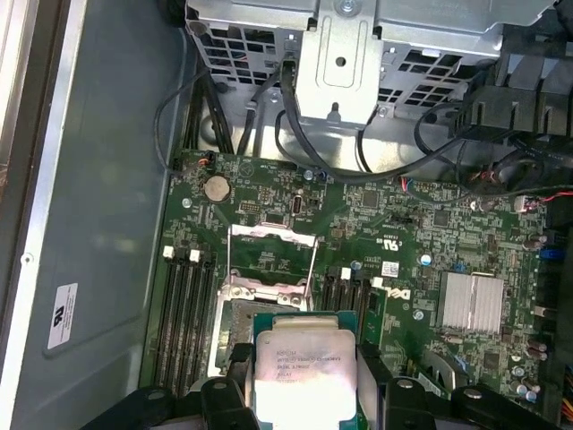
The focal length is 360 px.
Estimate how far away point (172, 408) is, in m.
0.10
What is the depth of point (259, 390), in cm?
14.9
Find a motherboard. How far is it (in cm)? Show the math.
Position in the image: (263, 235)
Edge pixels: (156, 268), (533, 318)
Apparent size = sqrt((533 - 156)**2 + (318 - 268)**2) = 380 px
Real size ~ 30.1 cm
Distance = focal length * real size / apparent size = 360 * 30.1 / 380 = 28.5 cm
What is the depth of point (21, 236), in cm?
13.7
